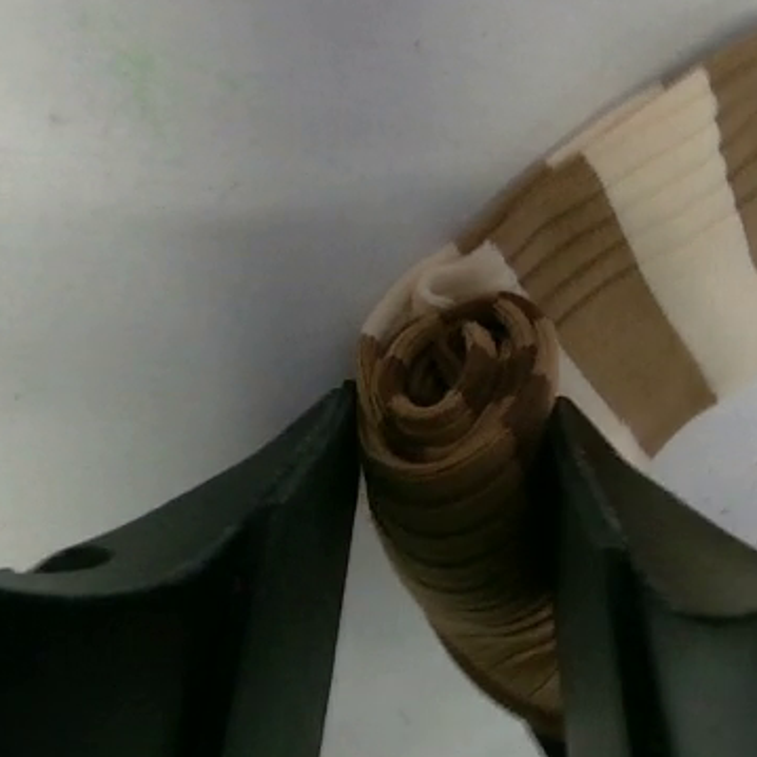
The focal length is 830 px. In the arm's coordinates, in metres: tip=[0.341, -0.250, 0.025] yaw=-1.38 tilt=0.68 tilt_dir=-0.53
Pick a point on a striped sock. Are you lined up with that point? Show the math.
Striped sock: at (699, 254)
Where the gripper would land, going straight down: (451, 411)
Offset right in the picture: about 0.059 m
Offset up in the picture: about 0.020 m
Picture right, in the arm's axes = (cos(yaw), sin(yaw)) = (cos(-1.38), sin(-1.38)) = (0.190, -0.982)
Picture up, in the arm's axes = (-sin(yaw), cos(yaw)) = (0.982, 0.190)
Move = offset right * picture right + offset up * picture up = 0.059 * (0.190, -0.982) + 0.020 * (0.982, 0.190) = (0.031, -0.054) m
Target = tip + move = (0.341, -0.250) + (0.031, -0.054) = (0.372, -0.304) m
Distance to move = sqrt(0.031^2 + (-0.054)^2) = 0.062 m
Lined up (within 0.02 m)? 0.062 >= 0.02, so no
